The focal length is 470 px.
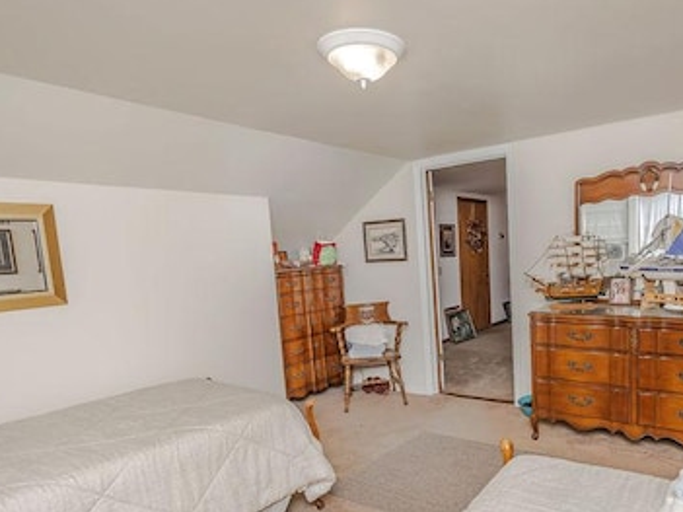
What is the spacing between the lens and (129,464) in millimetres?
1990

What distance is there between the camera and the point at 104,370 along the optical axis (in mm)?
3198

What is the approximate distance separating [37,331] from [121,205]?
0.88m

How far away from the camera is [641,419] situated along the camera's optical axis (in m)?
2.53

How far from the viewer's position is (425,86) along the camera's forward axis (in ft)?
8.12

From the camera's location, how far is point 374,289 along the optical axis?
15.6 feet

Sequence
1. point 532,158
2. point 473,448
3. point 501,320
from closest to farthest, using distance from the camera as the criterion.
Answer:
point 473,448, point 532,158, point 501,320

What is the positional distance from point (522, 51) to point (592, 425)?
2304 millimetres

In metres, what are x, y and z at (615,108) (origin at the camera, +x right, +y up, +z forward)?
(1.73, 0.93, 2.76)

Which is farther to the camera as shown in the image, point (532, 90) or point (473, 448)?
point (473, 448)

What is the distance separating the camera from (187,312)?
3.67 meters

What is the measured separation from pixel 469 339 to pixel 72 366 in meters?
4.67

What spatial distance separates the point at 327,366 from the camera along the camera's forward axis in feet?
15.6

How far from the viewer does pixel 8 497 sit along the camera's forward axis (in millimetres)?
1784

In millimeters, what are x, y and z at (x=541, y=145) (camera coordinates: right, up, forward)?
(1572, 853, 3508)

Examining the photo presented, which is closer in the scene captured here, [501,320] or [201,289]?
[201,289]

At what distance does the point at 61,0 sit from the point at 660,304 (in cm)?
323

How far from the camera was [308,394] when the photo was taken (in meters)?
4.56

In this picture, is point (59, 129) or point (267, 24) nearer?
point (267, 24)

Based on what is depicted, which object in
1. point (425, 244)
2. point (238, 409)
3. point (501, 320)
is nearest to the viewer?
point (238, 409)

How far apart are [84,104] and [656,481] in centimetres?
294

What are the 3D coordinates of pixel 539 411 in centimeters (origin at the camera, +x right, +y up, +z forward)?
(140, -110, 300)

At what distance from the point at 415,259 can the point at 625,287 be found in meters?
1.93
